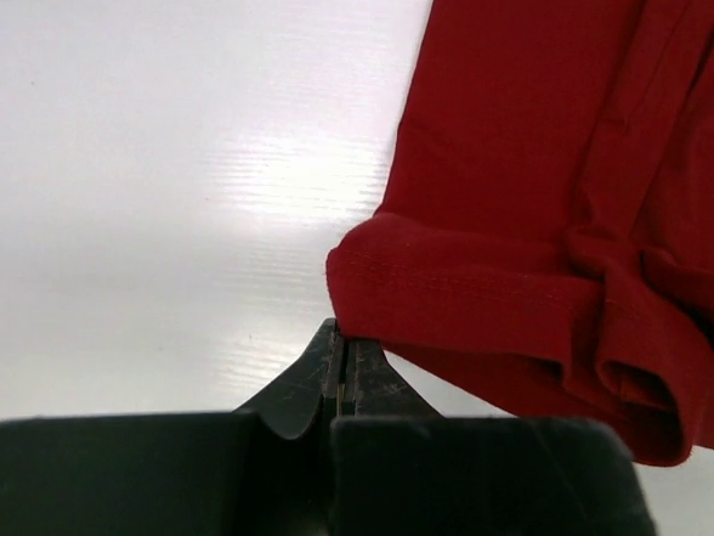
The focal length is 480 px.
Input: Is the point at (398,106) at a shallower depth than the point at (6,525)?
Output: no
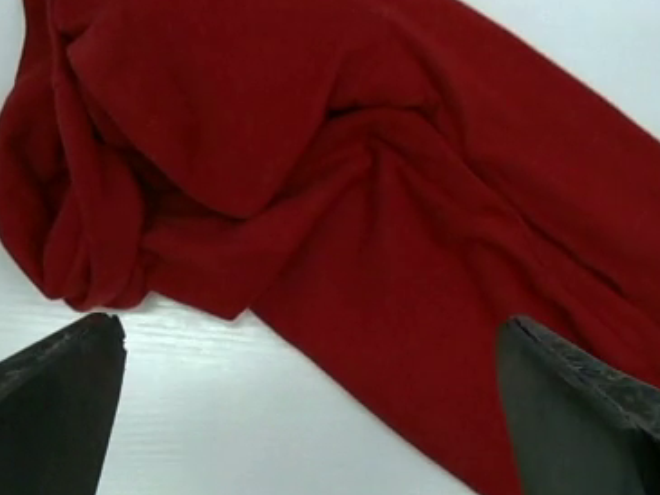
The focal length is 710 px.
Input: Is the point at (199,125) at a shallower depth than the point at (590,472)?
Output: no
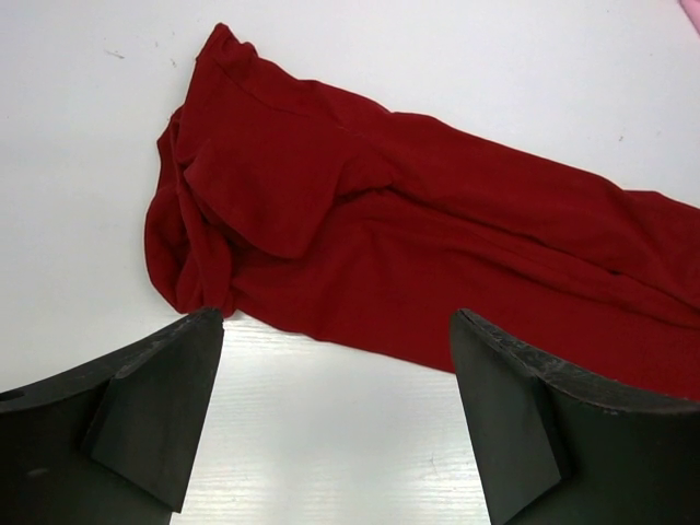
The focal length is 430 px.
Input: Is the point at (385,48) at a shallower depth than the point at (311,489)?
Output: no
